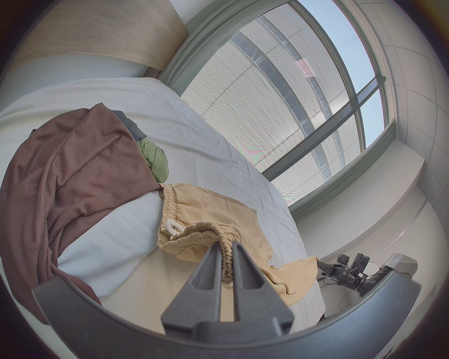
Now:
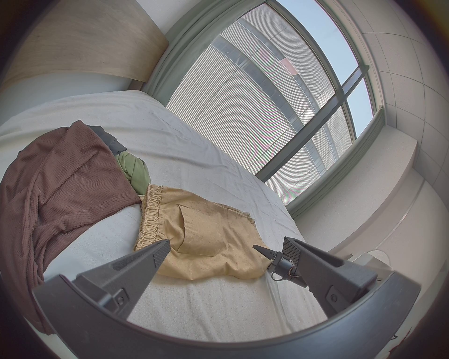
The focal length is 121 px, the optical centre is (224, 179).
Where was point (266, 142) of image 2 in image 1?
[274, 141]
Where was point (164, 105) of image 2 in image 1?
[179, 95]
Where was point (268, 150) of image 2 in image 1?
[275, 149]
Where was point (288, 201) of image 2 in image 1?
[290, 203]
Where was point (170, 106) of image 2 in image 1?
[184, 96]
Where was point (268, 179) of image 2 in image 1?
[273, 179]
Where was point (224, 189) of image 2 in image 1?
[233, 184]
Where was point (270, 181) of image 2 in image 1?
[274, 181]
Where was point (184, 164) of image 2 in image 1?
[198, 156]
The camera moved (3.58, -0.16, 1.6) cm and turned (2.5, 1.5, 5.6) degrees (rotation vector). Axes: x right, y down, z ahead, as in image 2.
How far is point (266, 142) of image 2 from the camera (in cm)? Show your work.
Same point in image 1: (274, 141)
Lens distortion: small
Without the rotation = (274, 141) rotated by (-2.5, -1.5, -5.6) degrees = (266, 143)
Disparity in y = 143 - 142 = 1 px, too small to triangulate
Estimated depth ~ 132.6 cm
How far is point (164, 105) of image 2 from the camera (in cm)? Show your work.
Same point in image 1: (179, 95)
Lens distortion: too large to triangulate
Estimated depth ~ 90.6 cm
